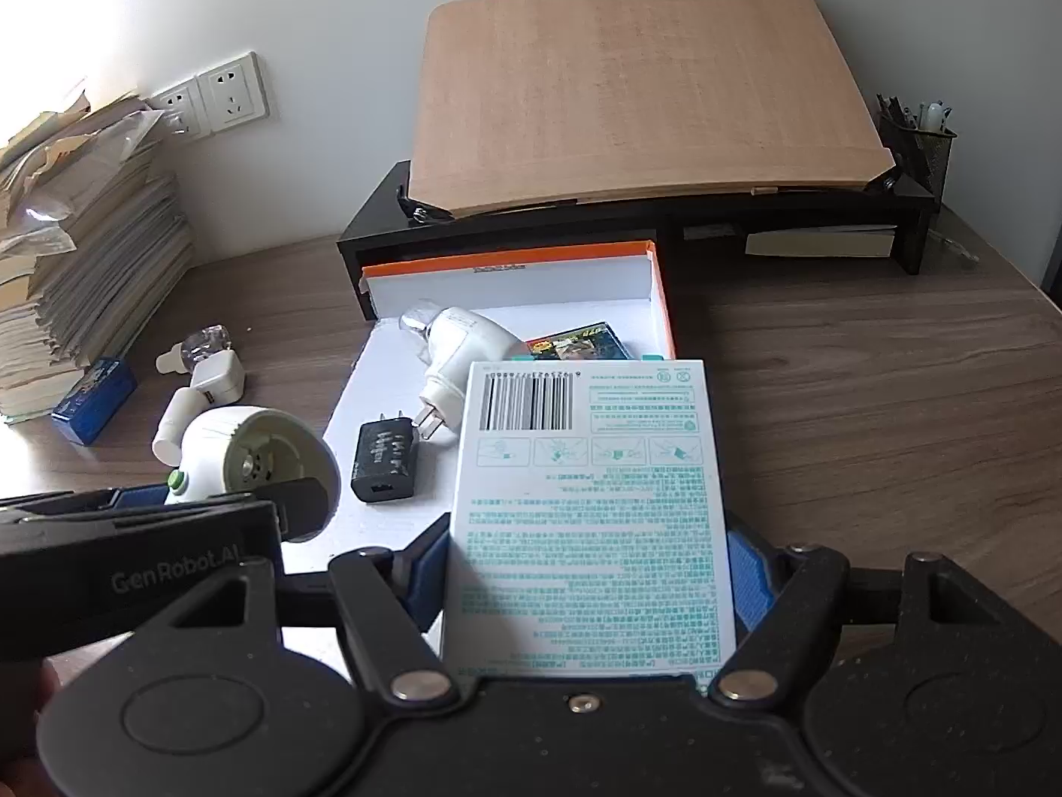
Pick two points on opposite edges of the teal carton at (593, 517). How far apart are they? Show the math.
True size ≈ 6.2 cm
Edges: (452, 511), (725, 524)
Size in pixels = √((725 − 452)² + (524 − 511)²) = 273 px
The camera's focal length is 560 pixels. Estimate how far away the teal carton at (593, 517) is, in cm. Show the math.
Depth = focal length × true size / size in pixels = 560 × 6.2 / 273 = 12.7 cm
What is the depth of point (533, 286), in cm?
41.7
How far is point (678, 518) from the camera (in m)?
0.121
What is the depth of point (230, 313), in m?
0.492
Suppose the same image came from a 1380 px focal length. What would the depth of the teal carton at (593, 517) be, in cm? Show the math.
Depth = focal length × true size / size in pixels = 1380 × 6.2 / 273 = 31.3 cm
